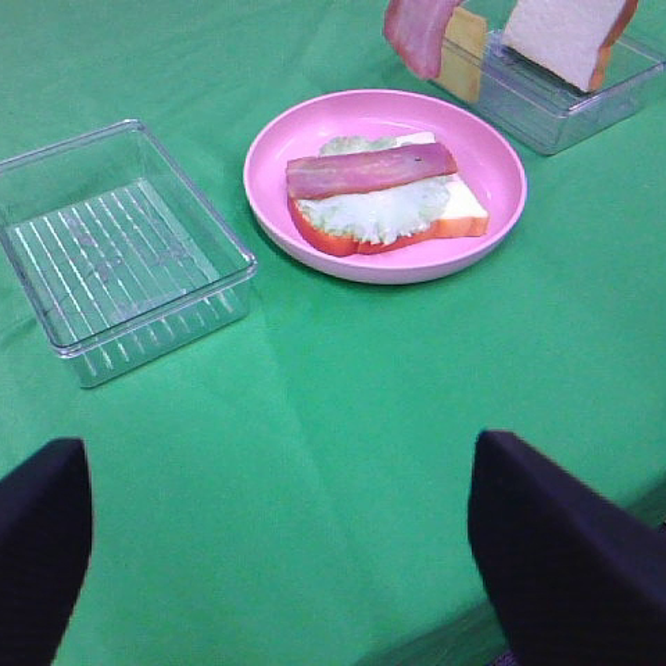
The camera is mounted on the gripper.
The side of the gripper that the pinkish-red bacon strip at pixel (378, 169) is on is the right.
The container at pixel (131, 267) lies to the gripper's left.
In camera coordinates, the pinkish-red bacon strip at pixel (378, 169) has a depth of 51.8 cm.
